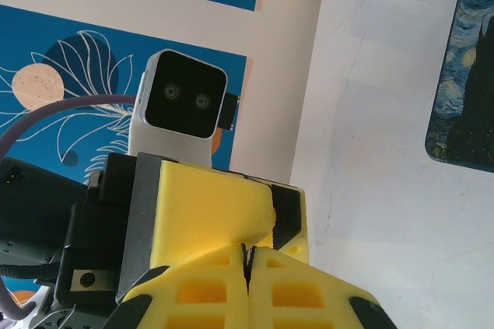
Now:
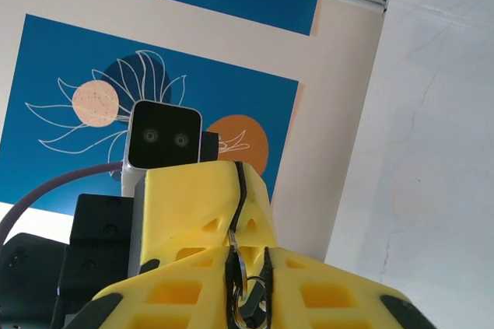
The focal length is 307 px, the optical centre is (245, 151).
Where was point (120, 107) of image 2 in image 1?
[65, 91]
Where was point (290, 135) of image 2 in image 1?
[242, 110]
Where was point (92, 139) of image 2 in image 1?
[39, 125]
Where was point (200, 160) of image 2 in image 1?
moved
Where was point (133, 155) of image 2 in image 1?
moved
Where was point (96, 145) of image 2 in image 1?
[43, 131]
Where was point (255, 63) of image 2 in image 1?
[202, 40]
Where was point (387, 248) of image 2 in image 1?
[330, 204]
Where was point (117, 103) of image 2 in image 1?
[62, 87]
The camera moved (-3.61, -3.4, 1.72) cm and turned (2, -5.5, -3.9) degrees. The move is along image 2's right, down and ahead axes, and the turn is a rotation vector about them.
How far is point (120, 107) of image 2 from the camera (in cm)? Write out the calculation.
Same point in image 1: (65, 91)
Lens distortion: small
Without the rotation = (65, 91) rotated by (-2, 5.5, 3.9) degrees = (107, 94)
Shift in x = 107 - 120 = -13 px
Pixels from centre = 107 - 245 = -138 px
Depth = (focal length * move right - pixels from centre * move ahead) / shift = (307 * (-3.61) - (-138) * 1.72) / (-13) = (-1108.27 - (-237.36)) / (-13) = -870.91 / (-13) = 67.0 cm
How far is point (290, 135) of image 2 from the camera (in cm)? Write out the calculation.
Same point in image 1: (242, 110)
Lens distortion: small
Without the rotation = (242, 110) rotated by (-2, 5.5, 3.9) degrees = (274, 122)
Shift in x = 274 - 290 = -16 px
Pixels from centre = 274 - 245 = 29 px
Depth = (focal length * move right - pixels from centre * move ahead) / shift = (307 * (-3.61) - 29 * 1.72) / (-16) = (-1108.27 - 49.88) / (-16) = -1158.15 / (-16) = 72.4 cm
